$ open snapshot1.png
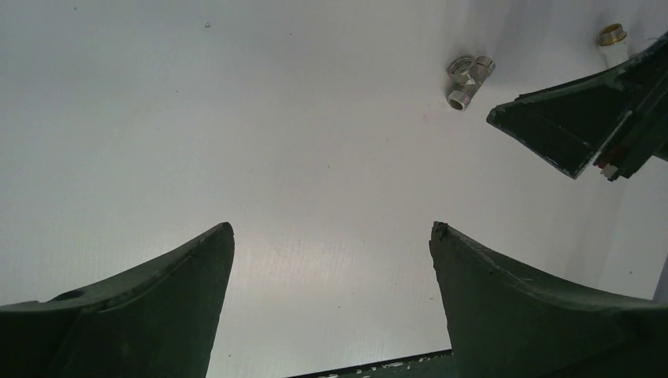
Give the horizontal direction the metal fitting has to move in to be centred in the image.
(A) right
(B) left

B

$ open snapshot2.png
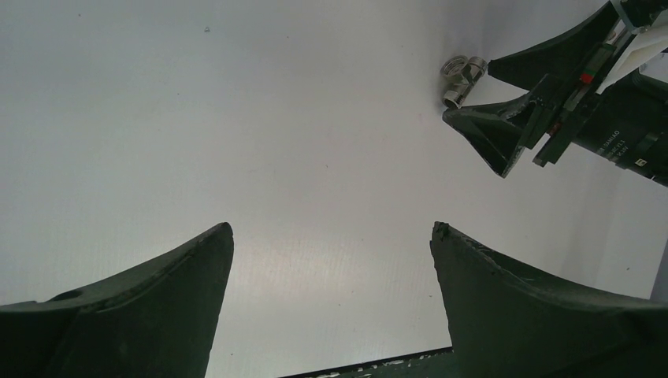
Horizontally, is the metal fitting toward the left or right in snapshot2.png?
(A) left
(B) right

B

